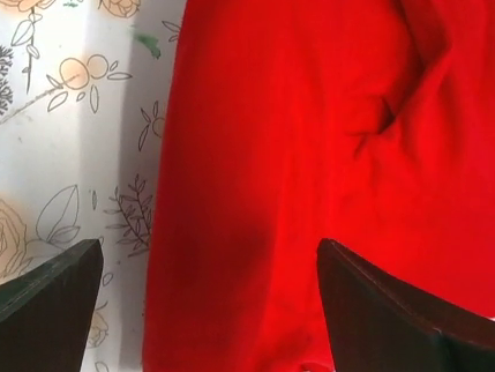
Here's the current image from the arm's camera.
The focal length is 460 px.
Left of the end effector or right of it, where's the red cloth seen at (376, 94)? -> right
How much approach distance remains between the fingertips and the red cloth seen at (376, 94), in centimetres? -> 11.0 cm
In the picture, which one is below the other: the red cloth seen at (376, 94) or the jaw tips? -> the jaw tips
